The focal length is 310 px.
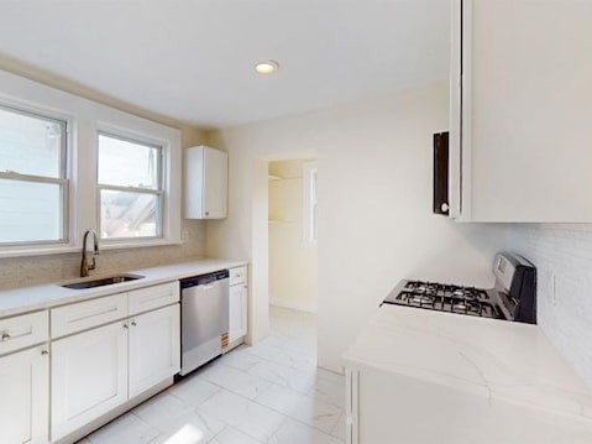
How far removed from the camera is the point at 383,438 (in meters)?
1.05

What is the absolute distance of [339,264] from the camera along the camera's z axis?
2.80 meters

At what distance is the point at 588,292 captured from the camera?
100cm

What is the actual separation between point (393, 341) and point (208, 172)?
8.20 ft

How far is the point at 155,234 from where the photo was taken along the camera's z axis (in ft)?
9.88

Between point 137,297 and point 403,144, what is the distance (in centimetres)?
233

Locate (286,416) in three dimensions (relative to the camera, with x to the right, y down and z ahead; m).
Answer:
(-0.08, 1.33, 2.13)

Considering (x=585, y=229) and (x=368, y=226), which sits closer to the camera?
(x=585, y=229)

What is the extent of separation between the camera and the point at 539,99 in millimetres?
821

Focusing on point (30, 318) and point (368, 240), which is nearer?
point (30, 318)

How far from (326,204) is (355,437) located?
6.48ft

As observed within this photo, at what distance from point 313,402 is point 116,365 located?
142cm

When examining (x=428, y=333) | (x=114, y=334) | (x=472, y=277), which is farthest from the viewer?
(x=472, y=277)

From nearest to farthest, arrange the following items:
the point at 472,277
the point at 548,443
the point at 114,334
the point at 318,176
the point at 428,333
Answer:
1. the point at 548,443
2. the point at 428,333
3. the point at 114,334
4. the point at 472,277
5. the point at 318,176

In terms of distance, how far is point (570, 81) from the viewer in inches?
31.6

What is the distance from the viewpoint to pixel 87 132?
2233 mm

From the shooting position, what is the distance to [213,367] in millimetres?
2750

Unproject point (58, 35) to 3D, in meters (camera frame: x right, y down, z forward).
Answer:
(-1.34, -1.05, 1.58)

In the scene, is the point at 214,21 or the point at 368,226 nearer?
the point at 214,21

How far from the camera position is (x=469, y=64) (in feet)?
2.79

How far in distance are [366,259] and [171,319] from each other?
1.68 m

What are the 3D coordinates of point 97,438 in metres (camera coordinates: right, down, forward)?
(-1.24, 1.34, 1.77)

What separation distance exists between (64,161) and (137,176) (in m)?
0.69
